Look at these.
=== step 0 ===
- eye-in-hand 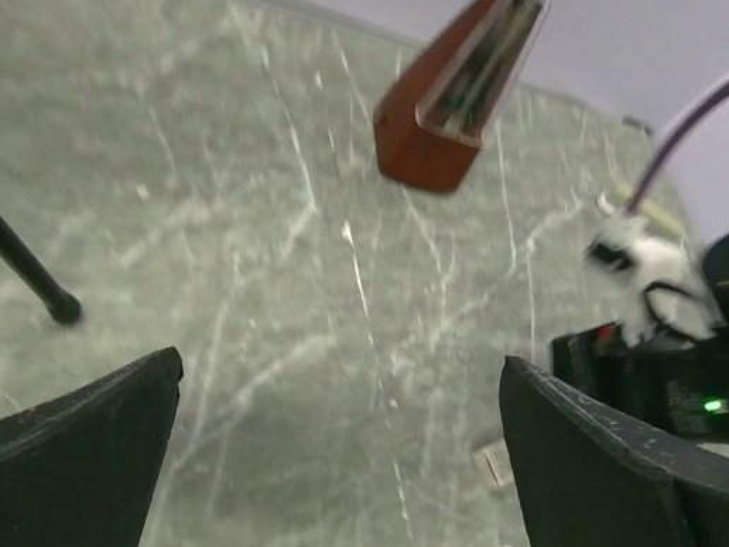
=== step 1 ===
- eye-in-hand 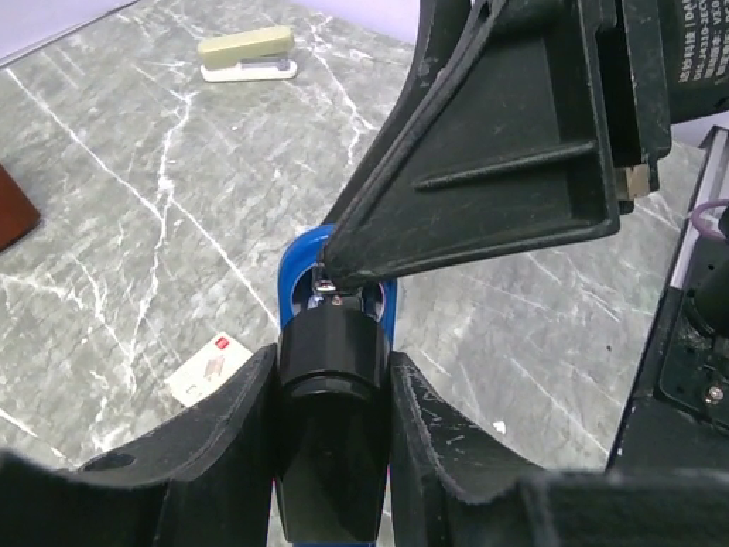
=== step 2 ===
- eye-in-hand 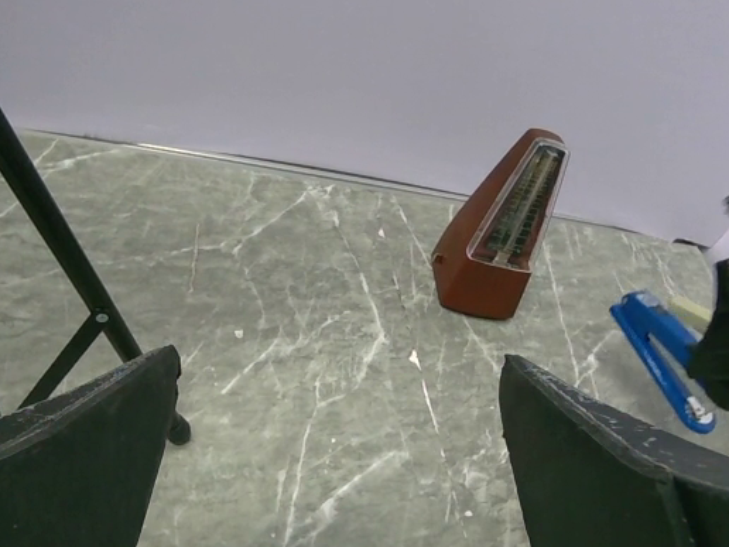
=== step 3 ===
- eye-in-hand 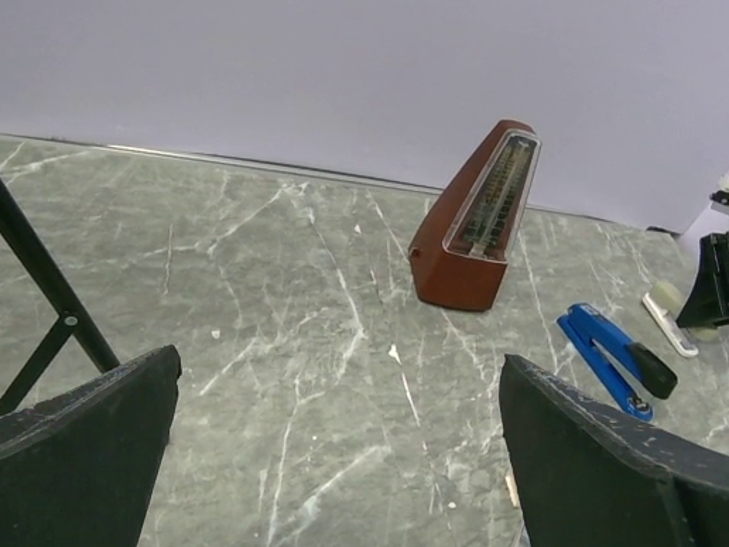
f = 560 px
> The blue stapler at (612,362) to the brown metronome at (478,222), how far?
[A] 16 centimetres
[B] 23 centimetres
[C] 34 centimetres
B
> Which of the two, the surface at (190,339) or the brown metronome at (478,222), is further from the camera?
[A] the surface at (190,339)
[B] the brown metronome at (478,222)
B
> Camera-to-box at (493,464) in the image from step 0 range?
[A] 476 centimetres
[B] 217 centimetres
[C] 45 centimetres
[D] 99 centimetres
C
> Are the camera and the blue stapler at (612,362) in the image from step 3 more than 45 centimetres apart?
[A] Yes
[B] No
A
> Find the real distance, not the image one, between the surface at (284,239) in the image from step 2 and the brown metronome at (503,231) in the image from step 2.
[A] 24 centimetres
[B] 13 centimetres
A
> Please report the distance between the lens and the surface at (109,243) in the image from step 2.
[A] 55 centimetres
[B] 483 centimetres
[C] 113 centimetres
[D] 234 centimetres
A
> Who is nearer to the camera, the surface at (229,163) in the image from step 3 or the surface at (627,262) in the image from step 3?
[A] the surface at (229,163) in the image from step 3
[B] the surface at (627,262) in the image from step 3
A
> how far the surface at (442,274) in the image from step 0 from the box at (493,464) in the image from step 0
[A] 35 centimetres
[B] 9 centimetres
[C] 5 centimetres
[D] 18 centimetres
D
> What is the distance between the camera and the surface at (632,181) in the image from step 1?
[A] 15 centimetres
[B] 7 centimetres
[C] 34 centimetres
A
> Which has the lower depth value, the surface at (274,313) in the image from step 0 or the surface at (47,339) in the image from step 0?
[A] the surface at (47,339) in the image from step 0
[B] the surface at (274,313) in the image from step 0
A
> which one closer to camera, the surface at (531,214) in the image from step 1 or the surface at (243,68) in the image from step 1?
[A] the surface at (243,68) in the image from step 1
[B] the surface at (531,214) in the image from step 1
B
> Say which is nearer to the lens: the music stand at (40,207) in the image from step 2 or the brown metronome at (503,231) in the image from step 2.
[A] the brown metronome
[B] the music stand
B
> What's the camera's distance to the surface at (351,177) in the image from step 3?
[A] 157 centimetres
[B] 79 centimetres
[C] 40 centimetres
B
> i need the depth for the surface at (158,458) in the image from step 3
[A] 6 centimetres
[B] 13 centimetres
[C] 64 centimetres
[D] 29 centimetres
B
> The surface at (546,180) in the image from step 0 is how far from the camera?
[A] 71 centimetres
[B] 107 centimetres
A
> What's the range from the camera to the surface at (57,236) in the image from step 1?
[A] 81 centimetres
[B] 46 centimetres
B
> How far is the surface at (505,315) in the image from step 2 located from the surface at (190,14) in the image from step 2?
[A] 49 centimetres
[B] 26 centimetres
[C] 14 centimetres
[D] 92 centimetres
A
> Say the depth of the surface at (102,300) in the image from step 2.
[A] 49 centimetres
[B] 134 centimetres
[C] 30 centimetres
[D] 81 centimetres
C
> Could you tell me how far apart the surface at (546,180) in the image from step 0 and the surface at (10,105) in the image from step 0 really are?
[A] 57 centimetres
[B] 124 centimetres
A
